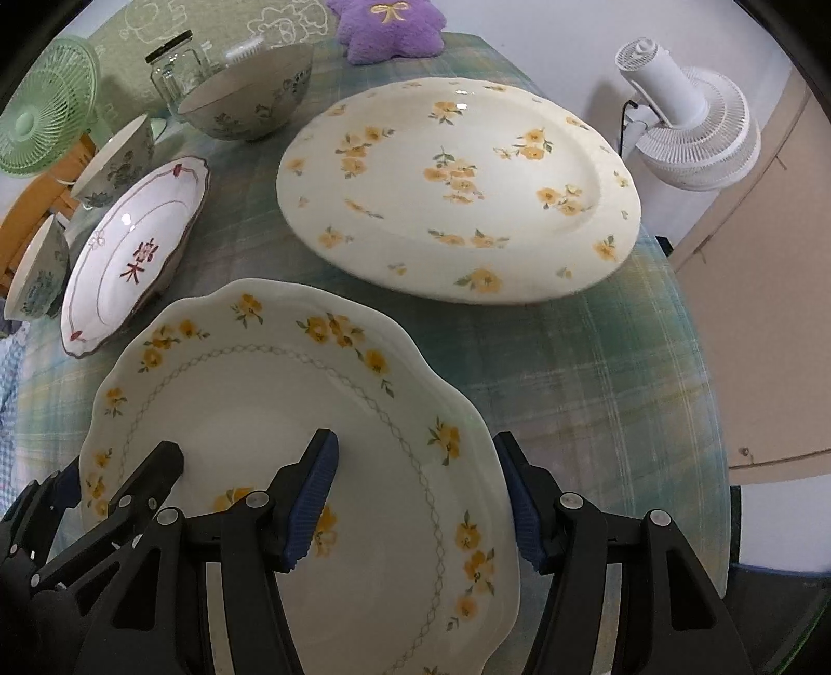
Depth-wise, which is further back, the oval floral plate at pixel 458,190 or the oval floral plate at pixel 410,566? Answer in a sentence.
I think the oval floral plate at pixel 458,190.
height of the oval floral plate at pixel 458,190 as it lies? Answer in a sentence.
I'd say 0.035 m.
